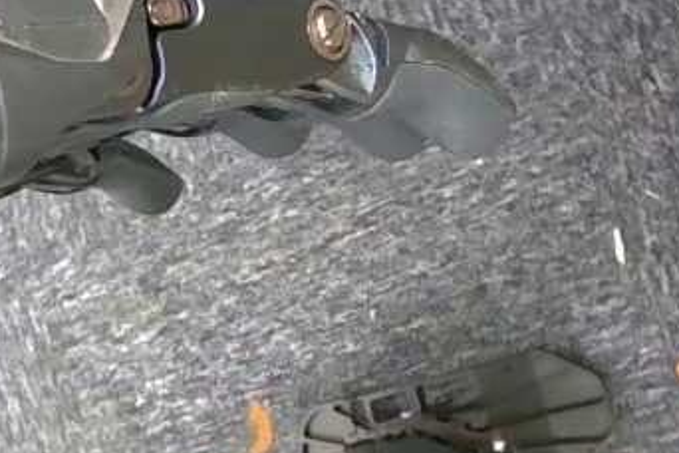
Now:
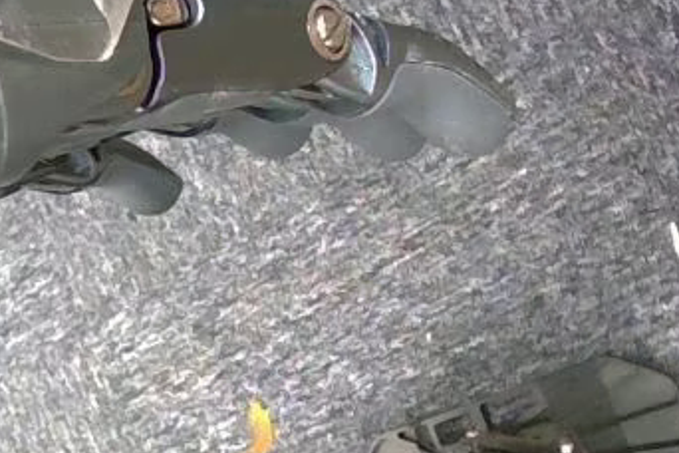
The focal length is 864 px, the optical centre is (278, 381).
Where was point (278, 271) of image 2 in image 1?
[229, 233]
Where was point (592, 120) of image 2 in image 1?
[551, 118]
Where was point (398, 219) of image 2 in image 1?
[353, 195]
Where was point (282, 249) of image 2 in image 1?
[235, 212]
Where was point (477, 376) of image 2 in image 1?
[415, 357]
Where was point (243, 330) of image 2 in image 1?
[188, 289]
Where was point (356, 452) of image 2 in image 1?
[291, 419]
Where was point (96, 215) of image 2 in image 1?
hidden
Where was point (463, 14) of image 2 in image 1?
out of view
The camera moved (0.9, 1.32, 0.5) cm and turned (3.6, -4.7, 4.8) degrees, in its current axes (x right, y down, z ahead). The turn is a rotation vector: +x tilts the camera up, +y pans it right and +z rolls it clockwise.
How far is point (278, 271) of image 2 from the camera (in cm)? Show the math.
Match in image 1: (229, 233)
Lens distortion: small
Corrected for the turn = (229, 233) rotated by (-3.6, 4.7, -4.8) degrees = (290, 290)
Parallax in y = 290 − 271 = 19 px
Pixels from centre = 290 − 381 = -91 px
Depth = (focal length × move down − pixels from centre × move ahead) ÷ parallax = (864 × 1.32 − (-91) × 0.5) ÷ 19 = (1140.48 − (-45.5)) ÷ 19 = 1185.98 ÷ 19 = 62.4 cm
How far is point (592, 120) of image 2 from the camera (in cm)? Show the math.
Match in image 1: (551, 118)
Lens distortion: small
Corrected for the turn = (551, 118) rotated by (-3.6, 4.7, -4.8) degrees = (604, 145)
Parallax in y = 145 − 120 = 25 px
Pixels from centre = 145 − 381 = -236 px
Depth = (focal length × move down − pixels from centre × move ahead) ÷ parallax = (864 × 1.32 − (-236) × 0.5) ÷ 25 = (1140.48 − (-118)) ÷ 25 = 1258.48 ÷ 25 = 50.3 cm
